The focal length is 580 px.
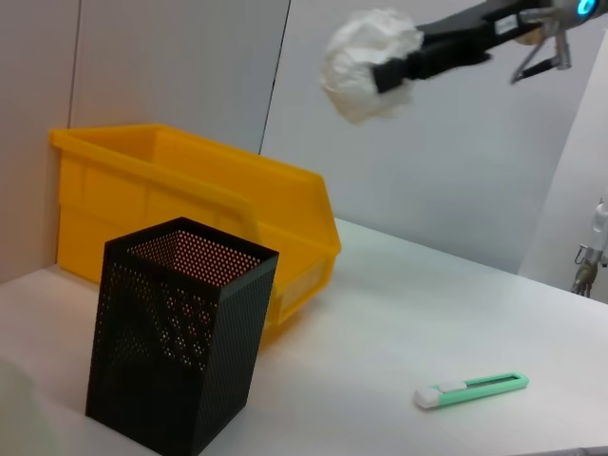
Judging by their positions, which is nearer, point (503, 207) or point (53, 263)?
point (53, 263)

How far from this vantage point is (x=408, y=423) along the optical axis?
402 millimetres

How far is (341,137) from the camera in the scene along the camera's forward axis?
81.9 centimetres

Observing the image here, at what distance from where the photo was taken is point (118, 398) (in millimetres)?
326

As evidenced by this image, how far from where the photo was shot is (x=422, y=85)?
0.771 meters

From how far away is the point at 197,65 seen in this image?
0.627 meters

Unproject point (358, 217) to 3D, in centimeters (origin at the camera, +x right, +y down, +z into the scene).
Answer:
(9.0, -1.9, 84.2)

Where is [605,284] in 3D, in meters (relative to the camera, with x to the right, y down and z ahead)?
(1.193, 0.210, 2.259)

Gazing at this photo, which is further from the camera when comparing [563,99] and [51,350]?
[563,99]

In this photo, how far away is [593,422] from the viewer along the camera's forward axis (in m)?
0.457

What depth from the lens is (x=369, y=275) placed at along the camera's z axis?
65.0cm

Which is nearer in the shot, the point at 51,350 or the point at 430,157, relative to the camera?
the point at 51,350

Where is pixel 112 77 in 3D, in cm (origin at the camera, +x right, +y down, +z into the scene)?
(-16.0, -13.3, 50.7)

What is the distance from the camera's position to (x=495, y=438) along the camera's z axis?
0.408 meters

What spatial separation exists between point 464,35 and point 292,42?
1.266 ft

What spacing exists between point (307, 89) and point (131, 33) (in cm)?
34.4

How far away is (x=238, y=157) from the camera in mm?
544

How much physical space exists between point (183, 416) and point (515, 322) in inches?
16.51

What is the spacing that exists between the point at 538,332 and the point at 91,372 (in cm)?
45.4

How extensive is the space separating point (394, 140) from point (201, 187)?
44.5cm

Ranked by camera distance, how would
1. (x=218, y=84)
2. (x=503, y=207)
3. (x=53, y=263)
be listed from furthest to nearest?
(x=503, y=207)
(x=218, y=84)
(x=53, y=263)

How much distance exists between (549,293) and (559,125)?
0.692ft

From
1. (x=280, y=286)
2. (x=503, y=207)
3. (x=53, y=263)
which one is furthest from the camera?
(x=503, y=207)
